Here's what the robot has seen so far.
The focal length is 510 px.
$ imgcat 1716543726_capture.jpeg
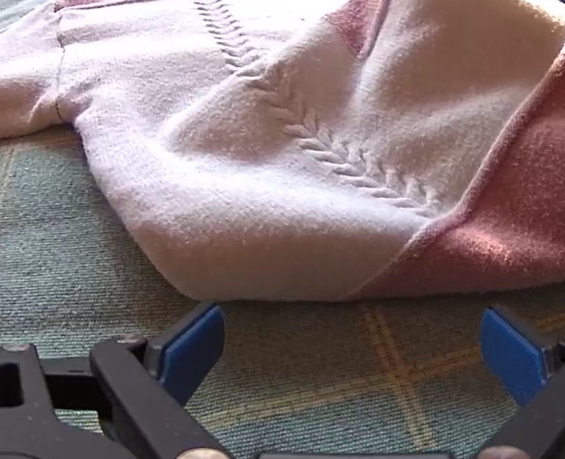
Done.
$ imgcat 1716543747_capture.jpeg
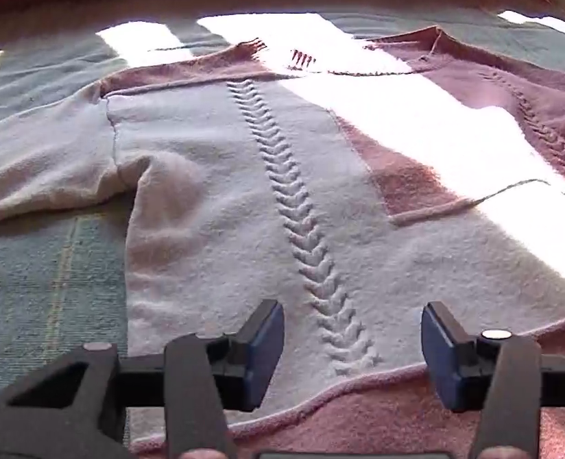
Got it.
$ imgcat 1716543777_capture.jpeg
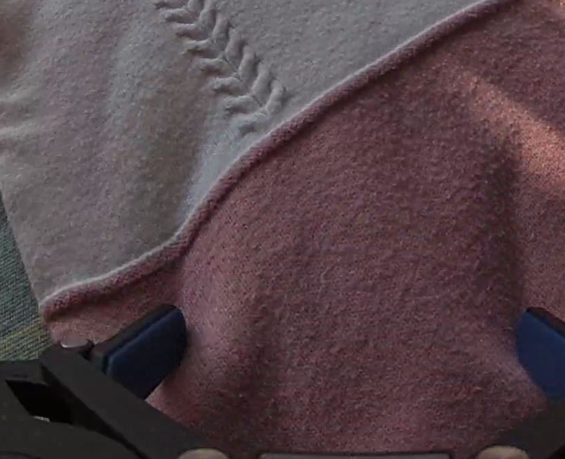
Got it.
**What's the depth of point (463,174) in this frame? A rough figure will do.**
The estimated depth of point (463,174) from the camera is 157 millimeters.

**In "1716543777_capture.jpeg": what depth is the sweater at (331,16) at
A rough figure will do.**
From the lens, the sweater at (331,16) is about 184 millimeters away.

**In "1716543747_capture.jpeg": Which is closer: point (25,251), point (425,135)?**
Depth-wise, of point (25,251) and point (425,135), the nearer is point (25,251).

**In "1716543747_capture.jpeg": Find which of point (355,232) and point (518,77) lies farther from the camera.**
Out of point (355,232) and point (518,77), the one further from the camera is point (518,77).

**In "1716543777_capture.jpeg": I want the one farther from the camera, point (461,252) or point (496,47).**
Depth comparison of point (461,252) and point (496,47): the farther is point (496,47).

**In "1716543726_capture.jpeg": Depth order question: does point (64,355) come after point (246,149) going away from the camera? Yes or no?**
No

